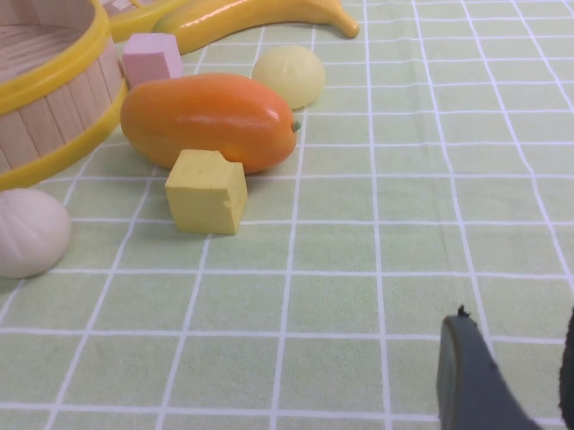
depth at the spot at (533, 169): 33 cm
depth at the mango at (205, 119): 31 cm
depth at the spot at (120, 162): 37 cm
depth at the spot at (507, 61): 42 cm
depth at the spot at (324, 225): 31 cm
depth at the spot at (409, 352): 24 cm
